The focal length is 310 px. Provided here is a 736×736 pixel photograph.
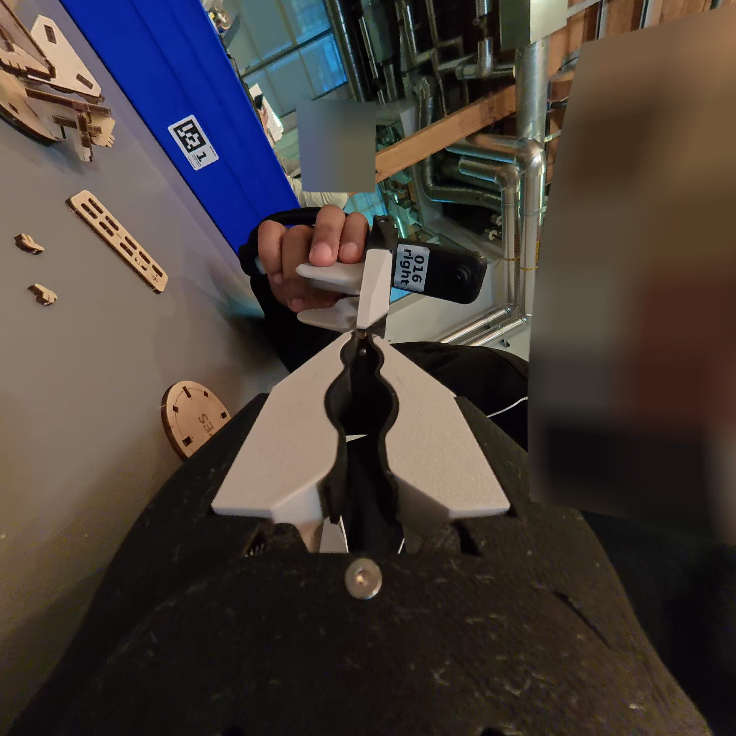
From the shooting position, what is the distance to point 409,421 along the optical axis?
8.6 cm

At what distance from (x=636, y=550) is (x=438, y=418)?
0.946 feet

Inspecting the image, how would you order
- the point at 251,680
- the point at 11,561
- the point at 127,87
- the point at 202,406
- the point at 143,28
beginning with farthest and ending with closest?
the point at 127,87 > the point at 143,28 > the point at 202,406 > the point at 11,561 > the point at 251,680

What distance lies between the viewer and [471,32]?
2953 mm

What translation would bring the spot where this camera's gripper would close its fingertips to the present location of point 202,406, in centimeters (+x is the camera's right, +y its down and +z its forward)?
(-8.8, 3.5, 1.2)

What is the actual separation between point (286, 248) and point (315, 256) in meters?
0.051

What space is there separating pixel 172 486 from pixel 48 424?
5.6 centimetres

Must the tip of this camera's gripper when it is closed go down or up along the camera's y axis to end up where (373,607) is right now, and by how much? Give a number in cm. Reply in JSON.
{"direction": "down", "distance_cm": 5.1}

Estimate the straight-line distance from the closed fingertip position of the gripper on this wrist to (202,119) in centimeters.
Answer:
33.2

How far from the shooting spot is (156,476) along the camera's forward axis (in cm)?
11.8

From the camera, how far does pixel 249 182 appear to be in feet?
1.162

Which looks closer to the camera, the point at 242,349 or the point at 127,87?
the point at 242,349

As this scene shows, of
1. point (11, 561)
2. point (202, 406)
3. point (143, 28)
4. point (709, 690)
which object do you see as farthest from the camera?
point (143, 28)

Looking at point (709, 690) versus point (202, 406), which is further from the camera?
point (709, 690)

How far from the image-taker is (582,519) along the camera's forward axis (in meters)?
0.063

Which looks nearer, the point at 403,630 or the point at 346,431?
the point at 403,630

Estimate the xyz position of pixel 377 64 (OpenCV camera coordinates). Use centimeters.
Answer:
(13.7, -425.8, 432.8)

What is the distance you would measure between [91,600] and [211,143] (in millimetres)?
397

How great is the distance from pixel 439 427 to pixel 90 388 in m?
0.120

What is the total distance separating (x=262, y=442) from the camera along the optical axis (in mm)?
80

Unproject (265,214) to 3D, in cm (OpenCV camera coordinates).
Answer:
(-12.6, -18.8, 37.9)

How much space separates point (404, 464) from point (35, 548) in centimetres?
9.1

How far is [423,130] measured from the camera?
8.458 ft

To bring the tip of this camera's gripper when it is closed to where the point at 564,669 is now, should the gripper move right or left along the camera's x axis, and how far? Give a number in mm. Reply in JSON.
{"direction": "right", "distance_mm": 26}

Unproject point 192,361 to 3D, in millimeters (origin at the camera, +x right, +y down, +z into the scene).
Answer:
(-103, -4, 180)

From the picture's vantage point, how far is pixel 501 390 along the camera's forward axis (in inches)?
14.33

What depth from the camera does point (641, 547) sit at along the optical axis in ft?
0.821
